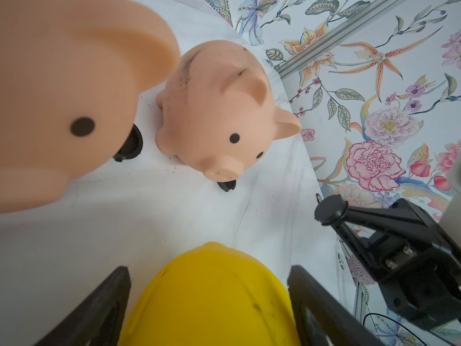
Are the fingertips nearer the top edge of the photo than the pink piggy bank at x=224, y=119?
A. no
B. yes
A
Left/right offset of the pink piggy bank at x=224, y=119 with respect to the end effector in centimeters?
Right 1.0cm.
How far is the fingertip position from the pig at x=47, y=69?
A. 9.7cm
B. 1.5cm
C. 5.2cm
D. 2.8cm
A
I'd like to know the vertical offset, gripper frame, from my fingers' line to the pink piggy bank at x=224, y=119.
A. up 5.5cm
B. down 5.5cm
A
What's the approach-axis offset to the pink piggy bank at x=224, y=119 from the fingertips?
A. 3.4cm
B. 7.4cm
B
